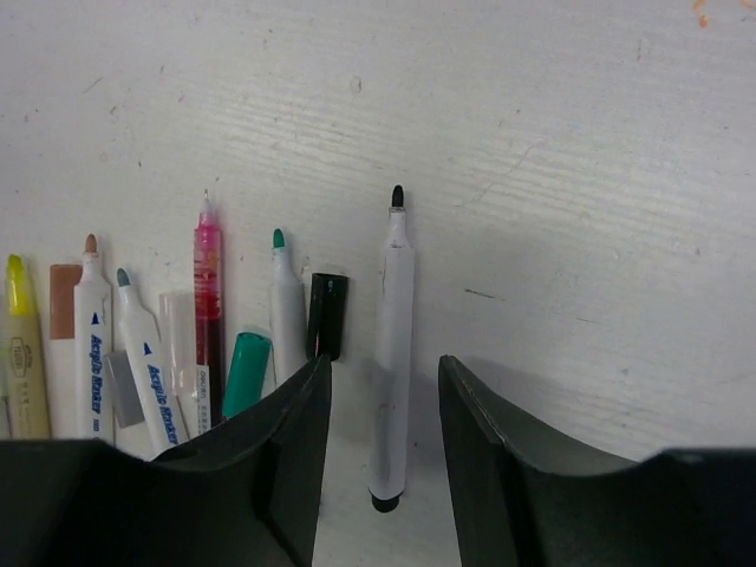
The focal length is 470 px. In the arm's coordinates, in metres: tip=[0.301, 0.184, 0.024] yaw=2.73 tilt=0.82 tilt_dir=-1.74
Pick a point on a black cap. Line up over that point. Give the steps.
Black cap: at (325, 314)
Going straight down, the gripper lands at: (394, 337)
Gap right in the image ≈ -0.024 m
Gap up in the image ≈ 0.008 m
Image right, in the arm's axes = (cos(yaw), sin(yaw)) = (cos(2.73), sin(2.73)) = (-0.916, 0.400)
Image up, in the arm's axes = (-sin(yaw), cos(yaw)) = (-0.400, -0.916)
Move = gap right * image right + gap up * image up = -0.024 * (-0.916, 0.400) + 0.008 * (-0.400, -0.916) = (0.019, -0.017) m
Target = tip + move = (0.301, 0.184) + (0.019, -0.017) = (0.320, 0.167) m
Length of the move = sqrt(0.019^2 + (-0.017)^2) = 0.025 m
Lined up before the move (within 0.02 m)? 0.025 >= 0.02, so no
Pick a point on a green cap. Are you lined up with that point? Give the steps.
Green cap: at (246, 372)
Going straight down, the gripper lands at: (394, 337)
Gap right in the image ≈ -0.055 m
Gap up in the image ≈ -0.015 m
Image right, in the arm's axes = (cos(yaw), sin(yaw)) = (cos(2.73), sin(2.73)) = (-0.916, 0.400)
Image up, in the arm's axes = (-sin(yaw), cos(yaw)) = (-0.400, -0.916)
Move = gap right * image right + gap up * image up = -0.055 * (-0.916, 0.400) + (-0.015) * (-0.400, -0.916) = (0.056, -0.008) m
Target = tip + move = (0.301, 0.184) + (0.056, -0.008) = (0.357, 0.176) m
Length of the move = sqrt(0.056^2 + (-0.008)^2) = 0.057 m
Lined up (within 0.02 m)? 0.057 >= 0.02, so no
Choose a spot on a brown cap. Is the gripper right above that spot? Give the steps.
Brown cap: at (65, 301)
Going straight down, the gripper lands at: (394, 337)
Gap right in the image ≈ -0.137 m
Gap up in the image ≈ 0.010 m
Image right, in the arm's axes = (cos(yaw), sin(yaw)) = (cos(2.73), sin(2.73)) = (-0.916, 0.400)
Image up, in the arm's axes = (-sin(yaw), cos(yaw)) = (-0.400, -0.916)
Move = gap right * image right + gap up * image up = -0.137 * (-0.916, 0.400) + 0.010 * (-0.400, -0.916) = (0.121, -0.064) m
Target = tip + move = (0.301, 0.184) + (0.121, -0.064) = (0.422, 0.120) m
Length of the move = sqrt(0.121^2 + (-0.064)^2) = 0.137 m
Lined up (within 0.02 m)? 0.137 >= 0.02, so no
